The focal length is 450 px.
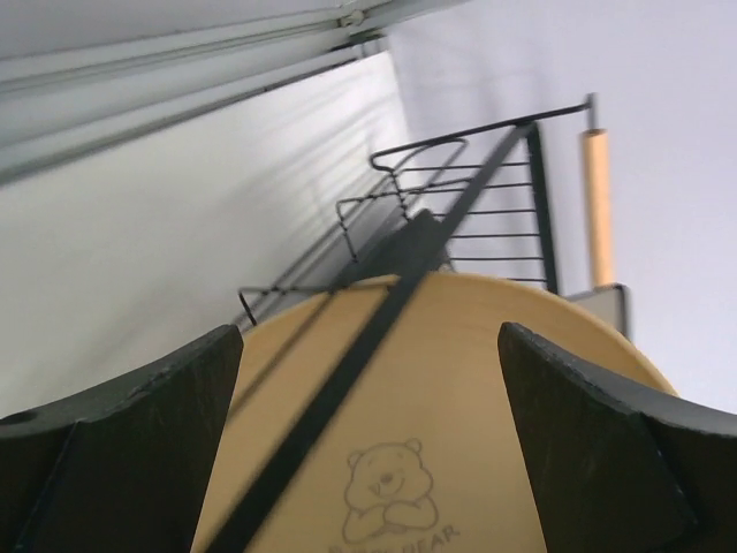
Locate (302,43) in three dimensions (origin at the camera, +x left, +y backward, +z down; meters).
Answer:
(0.055, -0.365, -0.191)

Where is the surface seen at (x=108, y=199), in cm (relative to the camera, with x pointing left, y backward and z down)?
(13.9, -23.9, -4.2)

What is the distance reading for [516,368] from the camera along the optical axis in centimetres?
13.2

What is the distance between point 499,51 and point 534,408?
41.1 cm

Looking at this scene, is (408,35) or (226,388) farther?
(408,35)

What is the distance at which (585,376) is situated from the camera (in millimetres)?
97

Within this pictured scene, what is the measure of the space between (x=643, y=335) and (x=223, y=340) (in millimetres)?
520

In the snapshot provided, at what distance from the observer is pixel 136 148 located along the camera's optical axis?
0.25 meters

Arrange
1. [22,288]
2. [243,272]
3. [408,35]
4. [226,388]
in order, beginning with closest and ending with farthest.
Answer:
[226,388], [22,288], [243,272], [408,35]

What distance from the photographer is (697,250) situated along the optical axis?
0.44 meters

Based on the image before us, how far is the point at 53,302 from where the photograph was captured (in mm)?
218

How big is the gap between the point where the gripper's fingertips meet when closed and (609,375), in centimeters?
7.4

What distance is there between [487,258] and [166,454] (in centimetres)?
48.5

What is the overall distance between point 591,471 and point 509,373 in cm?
5.1

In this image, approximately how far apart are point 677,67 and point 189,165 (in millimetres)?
393

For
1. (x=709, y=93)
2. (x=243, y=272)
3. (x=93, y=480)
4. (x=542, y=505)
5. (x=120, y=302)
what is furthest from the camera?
(x=709, y=93)

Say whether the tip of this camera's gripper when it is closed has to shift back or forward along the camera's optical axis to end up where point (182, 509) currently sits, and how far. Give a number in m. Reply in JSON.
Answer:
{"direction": "back", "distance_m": 0.043}

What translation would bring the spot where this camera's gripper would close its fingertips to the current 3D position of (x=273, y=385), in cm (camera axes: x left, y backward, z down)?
(4.9, -9.0, 3.8)

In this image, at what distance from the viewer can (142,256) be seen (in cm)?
25.4

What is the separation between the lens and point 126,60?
0.825 ft

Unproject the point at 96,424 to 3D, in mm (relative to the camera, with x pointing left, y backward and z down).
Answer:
(45, -74, 24)

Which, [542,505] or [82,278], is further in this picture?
[82,278]

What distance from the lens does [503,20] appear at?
0.42m

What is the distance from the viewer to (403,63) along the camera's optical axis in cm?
47.7

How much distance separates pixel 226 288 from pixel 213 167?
0.08m

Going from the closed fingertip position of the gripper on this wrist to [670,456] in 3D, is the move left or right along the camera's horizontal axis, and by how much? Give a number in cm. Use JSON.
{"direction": "right", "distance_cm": 4.5}

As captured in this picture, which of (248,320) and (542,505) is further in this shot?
(248,320)
